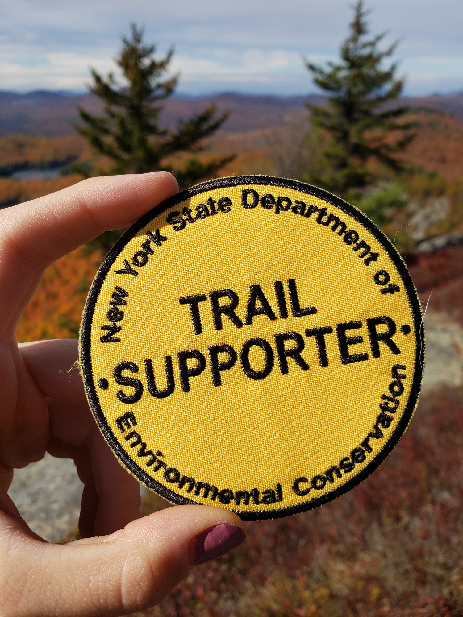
Could a parallel gripper set to 10 cm close around the embroidered patch located at x=253, y=346?
Yes.

For this image, determine the depth of the embroidered patch located at x=253, y=346. Give it in centimetres. Leave out the unit.
10.2

